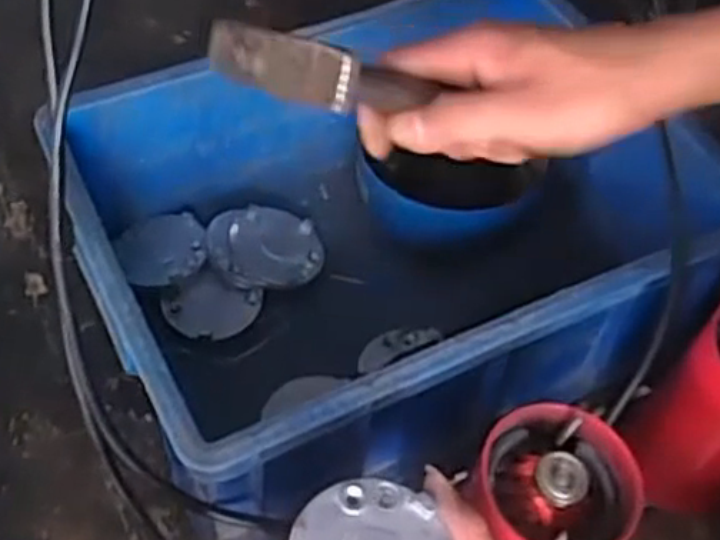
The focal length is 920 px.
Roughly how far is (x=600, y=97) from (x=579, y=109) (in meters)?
0.010

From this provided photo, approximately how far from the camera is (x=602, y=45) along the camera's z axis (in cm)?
41.3

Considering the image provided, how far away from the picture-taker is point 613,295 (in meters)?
0.557

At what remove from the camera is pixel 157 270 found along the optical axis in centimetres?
68.4

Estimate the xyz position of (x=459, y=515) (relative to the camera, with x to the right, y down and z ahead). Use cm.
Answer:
(4.5, 11.2, 43.0)

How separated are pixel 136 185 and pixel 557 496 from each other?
396 millimetres

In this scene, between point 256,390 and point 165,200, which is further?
point 165,200

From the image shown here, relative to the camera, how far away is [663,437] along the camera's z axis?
0.588 m

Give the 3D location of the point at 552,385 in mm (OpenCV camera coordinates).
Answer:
(131, 79, 648)

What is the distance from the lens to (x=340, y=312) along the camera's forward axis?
707 millimetres

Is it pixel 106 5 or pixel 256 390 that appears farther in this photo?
pixel 106 5

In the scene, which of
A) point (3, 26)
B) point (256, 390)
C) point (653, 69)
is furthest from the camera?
point (3, 26)

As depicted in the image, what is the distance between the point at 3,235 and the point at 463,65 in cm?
45.8

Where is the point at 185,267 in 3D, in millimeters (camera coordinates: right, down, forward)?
(-132, -2, 689)

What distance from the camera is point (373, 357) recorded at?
663 mm

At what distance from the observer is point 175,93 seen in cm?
64.2

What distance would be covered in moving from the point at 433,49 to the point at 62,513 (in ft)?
1.260

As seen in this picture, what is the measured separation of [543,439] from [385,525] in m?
0.112

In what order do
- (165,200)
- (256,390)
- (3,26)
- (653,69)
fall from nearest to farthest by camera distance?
(653,69) < (256,390) < (165,200) < (3,26)

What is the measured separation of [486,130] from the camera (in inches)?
16.05

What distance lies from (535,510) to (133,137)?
14.88 inches

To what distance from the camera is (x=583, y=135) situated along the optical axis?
408mm

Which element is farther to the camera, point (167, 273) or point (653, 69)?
point (167, 273)
